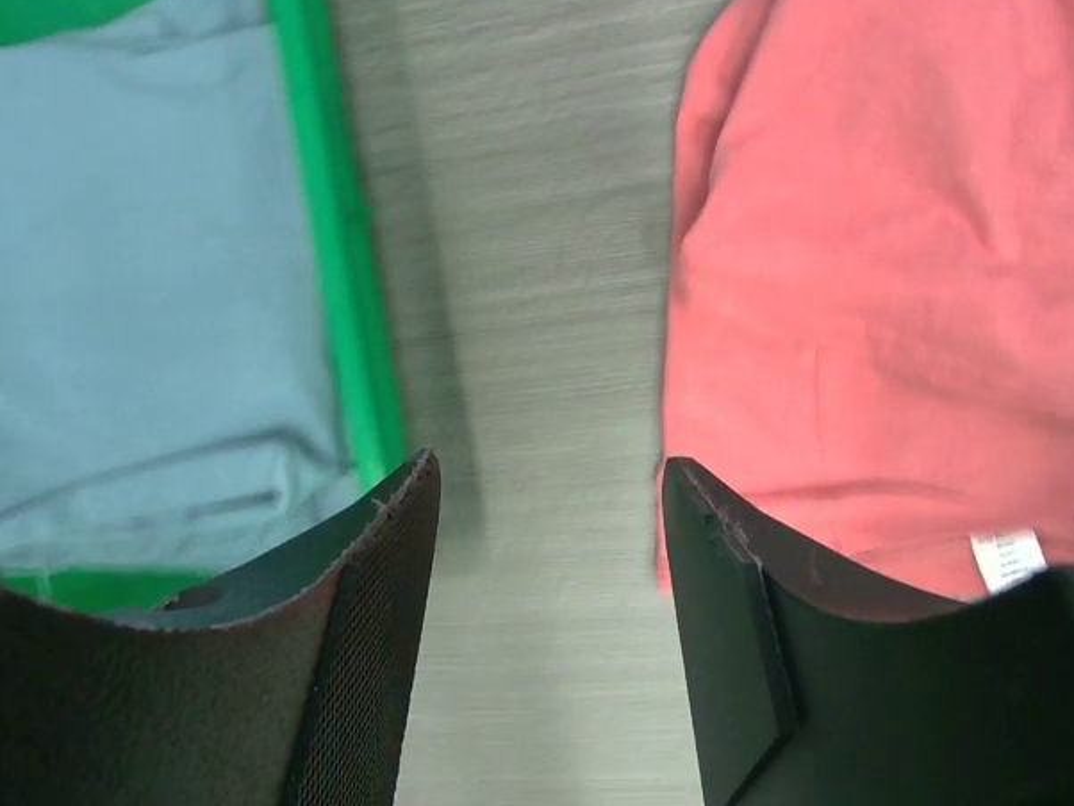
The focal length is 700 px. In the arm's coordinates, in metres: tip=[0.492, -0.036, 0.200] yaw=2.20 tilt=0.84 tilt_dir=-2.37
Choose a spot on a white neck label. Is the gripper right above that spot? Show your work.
White neck label: at (1008, 557)
Going straight down, the gripper lands at: (618, 402)
Offset right in the picture ≈ 0.169 m
Offset up in the picture ≈ -0.065 m
Picture right, in the arm's axes = (cos(yaw), sin(yaw)) = (cos(2.20), sin(2.20)) = (-0.589, 0.808)
Picture up, in the arm's axes = (-sin(yaw), cos(yaw)) = (-0.808, -0.589)
Move = offset right · picture right + offset up · picture up = 0.169 · (-0.589, 0.808) + (-0.065) · (-0.808, -0.589) = (-0.047, 0.175) m
New position = tip + move = (0.492, -0.036) + (-0.047, 0.175) = (0.445, 0.139) m
Length of the move = √((-0.047)² + 0.175²) = 0.181 m
Lined up (within 0.02 m)? 0.181 ≥ 0.02, so no
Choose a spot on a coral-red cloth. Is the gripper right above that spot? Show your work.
Coral-red cloth: at (905, 332)
Going straight down, the gripper lands at: (618, 402)
Offset right in the picture ≈ 0.120 m
Offset up in the picture ≈ 0.031 m
Picture right, in the arm's axes = (cos(yaw), sin(yaw)) = (cos(2.20), sin(2.20)) = (-0.589, 0.808)
Picture up, in the arm's axes = (-sin(yaw), cos(yaw)) = (-0.808, -0.589)
Move = offset right · picture right + offset up · picture up = 0.120 · (-0.589, 0.808) + 0.031 · (-0.808, -0.589) = (-0.096, 0.079) m
New position = tip + move = (0.492, -0.036) + (-0.096, 0.079) = (0.396, 0.043) m
Length of the move = √((-0.096)² + 0.079²) = 0.124 m
Lined up (within 0.02 m)? 0.124 ≥ 0.02, so no
